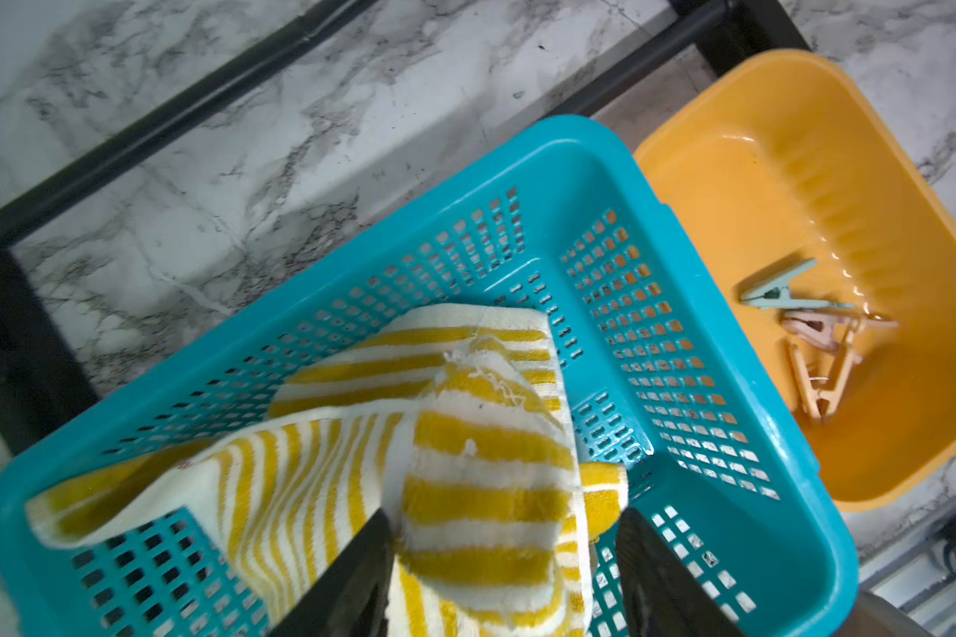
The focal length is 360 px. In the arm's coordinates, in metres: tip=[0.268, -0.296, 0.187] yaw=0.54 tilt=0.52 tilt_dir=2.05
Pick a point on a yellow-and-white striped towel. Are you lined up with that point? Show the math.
Yellow-and-white striped towel: pixel (375, 403)
Spot straight below the gripper: (492, 405)
Offset right in the image ≈ -0.061 m
Offset up in the image ≈ 0.015 m
Image right, in the arm's axes = (cos(yaw), sin(yaw)) = (cos(0.54), sin(0.54)) = (0.858, 0.514)
Image up, in the arm's axes = (-sin(yaw), cos(yaw)) = (-0.514, 0.858)
Move = offset right × image right + offset up × image up = -0.061 × (0.858, 0.514) + 0.015 × (-0.514, 0.858) = (-0.060, -0.018) m
Goal = tip + move = (0.268, -0.296) + (-0.060, -0.018) = (0.208, -0.314) m
Length of the move = √((-0.060)² + (-0.018)²) = 0.063 m
Lined up (within 0.02 m)? 0.063 ≥ 0.02, so no
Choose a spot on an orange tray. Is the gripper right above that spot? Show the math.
Orange tray: pixel (784, 174)
Spot straight below the gripper: (492, 405)
Offset right in the image ≈ 0.212 m
Offset up in the image ≈ 0.156 m
Image right, in the arm's axes = (cos(yaw), sin(yaw)) = (cos(0.54), sin(0.54)) = (0.858, 0.514)
Image up, in the arm's axes = (-sin(yaw), cos(yaw)) = (-0.514, 0.858)
Move = offset right × image right + offset up × image up = 0.212 × (0.858, 0.514) + 0.156 × (-0.514, 0.858) = (0.102, 0.243) m
Goal = tip + move = (0.268, -0.296) + (0.102, 0.243) = (0.370, -0.053) m
Length of the move = √(0.102² + 0.243²) = 0.264 m
Lined up (within 0.02 m)? 0.264 ≥ 0.02, so no
